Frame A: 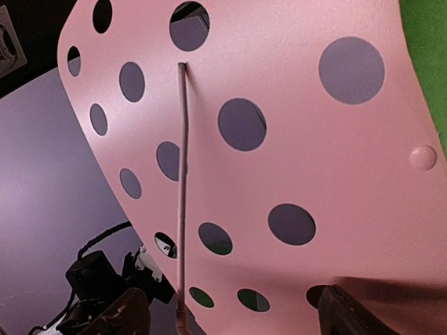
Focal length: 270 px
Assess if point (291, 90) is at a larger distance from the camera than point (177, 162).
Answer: No
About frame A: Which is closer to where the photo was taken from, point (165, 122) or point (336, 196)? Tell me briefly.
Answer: Point (336, 196), it seems.
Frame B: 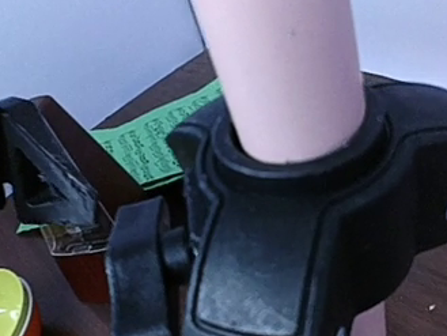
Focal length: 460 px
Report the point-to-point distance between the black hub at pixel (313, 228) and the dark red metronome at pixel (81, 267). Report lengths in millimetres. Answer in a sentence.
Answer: I'd say 401 millimetres.
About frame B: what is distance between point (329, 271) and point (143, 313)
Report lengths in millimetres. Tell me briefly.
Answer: Approximately 31 millimetres.
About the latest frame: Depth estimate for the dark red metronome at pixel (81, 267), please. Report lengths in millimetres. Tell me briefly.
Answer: Looks like 417 millimetres.
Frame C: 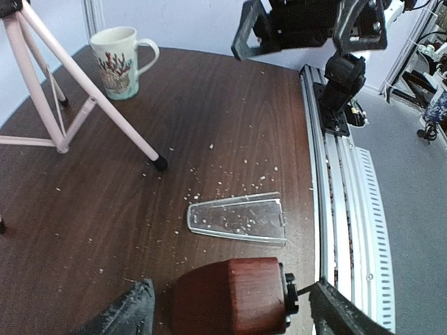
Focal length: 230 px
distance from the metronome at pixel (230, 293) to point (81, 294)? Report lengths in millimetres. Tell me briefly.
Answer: Just about 257 millimetres.
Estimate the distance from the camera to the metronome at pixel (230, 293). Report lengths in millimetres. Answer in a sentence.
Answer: The depth is 94 millimetres.
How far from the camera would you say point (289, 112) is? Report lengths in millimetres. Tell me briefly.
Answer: Maybe 494 millimetres.
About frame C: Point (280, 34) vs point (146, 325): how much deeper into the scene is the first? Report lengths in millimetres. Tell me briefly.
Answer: Around 134 millimetres, I think.
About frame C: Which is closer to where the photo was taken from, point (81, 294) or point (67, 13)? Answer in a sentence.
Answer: Point (81, 294) is nearer.
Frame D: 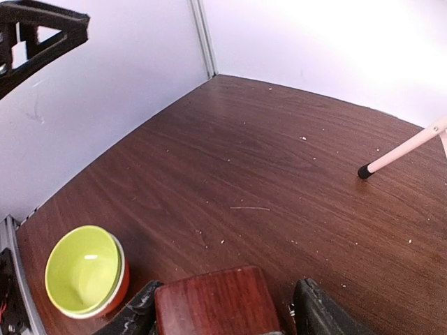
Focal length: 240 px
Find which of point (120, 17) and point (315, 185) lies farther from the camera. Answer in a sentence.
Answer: Point (120, 17) is more distant.
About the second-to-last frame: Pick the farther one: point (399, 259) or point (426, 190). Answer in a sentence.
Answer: I think point (426, 190).
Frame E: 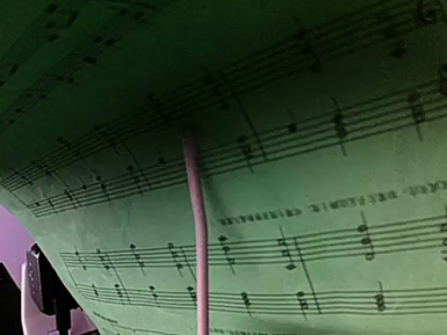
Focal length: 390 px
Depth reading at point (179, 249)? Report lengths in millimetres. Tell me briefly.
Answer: Close to 110 millimetres.
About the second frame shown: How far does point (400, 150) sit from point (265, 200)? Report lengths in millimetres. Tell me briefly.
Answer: 20 millimetres or so.
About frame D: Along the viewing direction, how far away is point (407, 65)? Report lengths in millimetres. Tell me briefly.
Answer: Approximately 341 millimetres.
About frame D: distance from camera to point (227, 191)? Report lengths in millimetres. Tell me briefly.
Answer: Depth: 355 millimetres.
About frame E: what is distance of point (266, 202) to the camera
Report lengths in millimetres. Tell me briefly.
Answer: Estimated at 87 millimetres.
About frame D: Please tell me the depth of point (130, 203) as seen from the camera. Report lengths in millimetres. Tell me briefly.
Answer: Roughly 370 millimetres.
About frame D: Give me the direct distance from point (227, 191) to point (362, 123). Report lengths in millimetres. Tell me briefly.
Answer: Looks like 302 millimetres.
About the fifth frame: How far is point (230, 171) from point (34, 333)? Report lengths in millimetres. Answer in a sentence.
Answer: It comes to 214 millimetres.
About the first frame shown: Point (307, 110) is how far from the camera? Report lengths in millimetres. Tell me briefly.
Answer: Roughly 79 millimetres from the viewpoint.
